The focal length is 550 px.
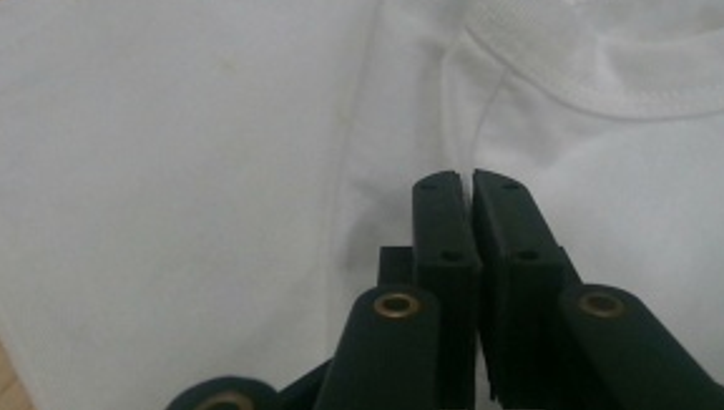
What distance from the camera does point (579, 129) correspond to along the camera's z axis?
0.409 ft

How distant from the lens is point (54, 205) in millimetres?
138

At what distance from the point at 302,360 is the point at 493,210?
0.043 meters

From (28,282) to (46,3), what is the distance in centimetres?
9.4

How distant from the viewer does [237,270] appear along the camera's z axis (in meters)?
0.104

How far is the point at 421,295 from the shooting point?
0.238ft

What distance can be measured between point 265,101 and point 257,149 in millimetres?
16

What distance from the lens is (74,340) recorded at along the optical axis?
0.121 metres

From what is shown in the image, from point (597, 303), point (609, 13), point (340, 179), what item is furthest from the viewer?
point (609, 13)

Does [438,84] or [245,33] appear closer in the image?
[438,84]

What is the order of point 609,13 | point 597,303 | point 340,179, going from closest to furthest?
point 597,303, point 340,179, point 609,13

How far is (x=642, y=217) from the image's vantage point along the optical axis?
4.26 inches

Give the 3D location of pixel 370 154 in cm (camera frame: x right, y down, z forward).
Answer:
(0.2, -1.1, 11.7)

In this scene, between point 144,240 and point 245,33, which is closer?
point 144,240

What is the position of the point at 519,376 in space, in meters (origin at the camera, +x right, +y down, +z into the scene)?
(0.022, 0.024, 0.075)

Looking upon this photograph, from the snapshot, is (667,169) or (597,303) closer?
(597,303)

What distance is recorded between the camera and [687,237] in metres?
0.104

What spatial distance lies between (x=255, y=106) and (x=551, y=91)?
0.072 m

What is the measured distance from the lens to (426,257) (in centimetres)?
7.7

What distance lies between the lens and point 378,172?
11.4 cm

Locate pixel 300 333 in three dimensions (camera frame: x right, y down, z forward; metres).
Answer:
(-0.011, 0.023, 0.099)

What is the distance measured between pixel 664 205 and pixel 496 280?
5.7cm

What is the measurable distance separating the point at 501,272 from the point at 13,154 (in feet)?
0.433
